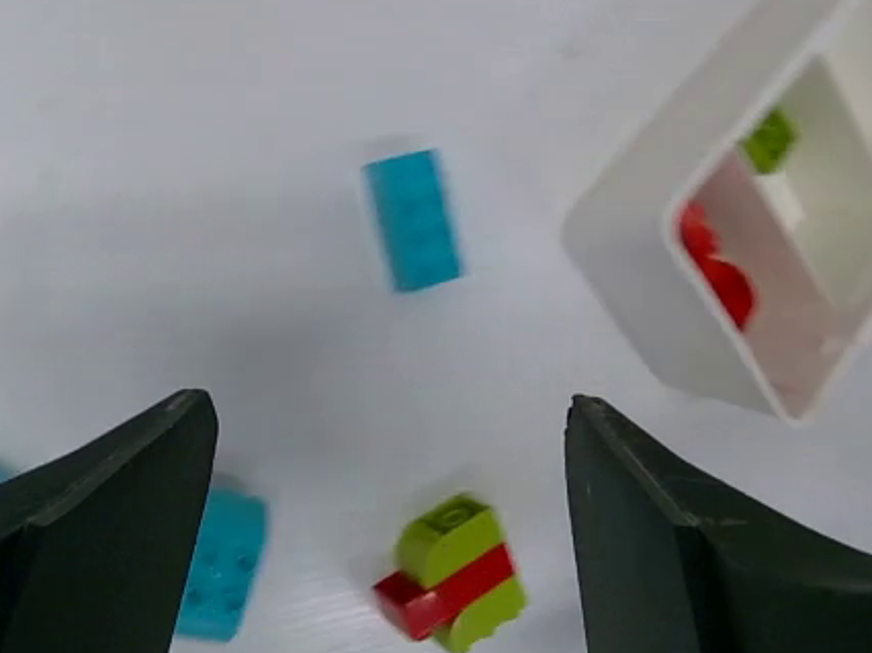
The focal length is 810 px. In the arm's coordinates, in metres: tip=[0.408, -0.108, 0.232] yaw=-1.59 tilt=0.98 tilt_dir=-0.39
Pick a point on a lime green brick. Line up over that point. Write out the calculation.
Lime green brick: at (453, 535)
Going straight down, the gripper lands at: (154, 361)
Gap right in the picture ≈ 0.133 m
Gap up in the picture ≈ -0.083 m
Picture right, in the arm's axes = (cos(yaw), sin(yaw)) = (cos(-1.59), sin(-1.59)) = (-0.019, -1.000)
Picture up, in the arm's axes = (-sin(yaw), cos(yaw)) = (1.000, -0.019)
Move = gap right * picture right + gap up * picture up = 0.133 * (-0.019, -1.000) + (-0.083) * (1.000, -0.019) = (-0.086, -0.131) m
Target = tip + move = (0.408, -0.108) + (-0.086, -0.131) = (0.322, -0.239) m
Distance to move = sqrt((-0.086)^2 + (-0.131)^2) = 0.157 m
Lined up to begin with (within 0.02 m)? 0.157 >= 0.02, so no
